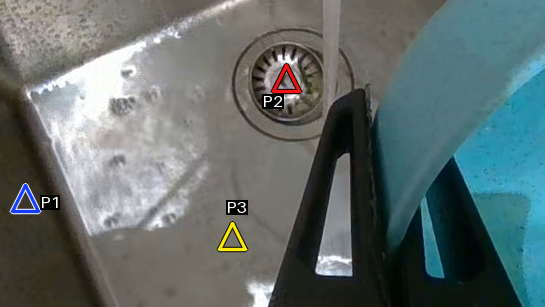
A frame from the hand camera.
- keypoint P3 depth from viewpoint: 20.1 inches
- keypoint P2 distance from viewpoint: 21.5 inches
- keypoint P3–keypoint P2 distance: 6.3 inches
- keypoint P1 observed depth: 17.6 inches
